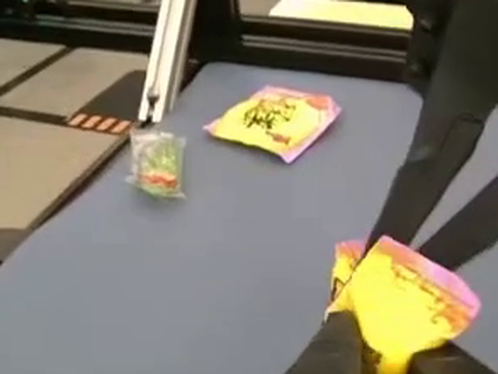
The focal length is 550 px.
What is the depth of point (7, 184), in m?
1.583
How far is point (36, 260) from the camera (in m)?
0.295
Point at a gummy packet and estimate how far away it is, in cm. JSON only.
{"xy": [157, 177], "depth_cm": 33.6}
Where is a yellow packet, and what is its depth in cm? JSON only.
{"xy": [413, 303], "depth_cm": 9.8}
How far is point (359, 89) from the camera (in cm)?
44.1
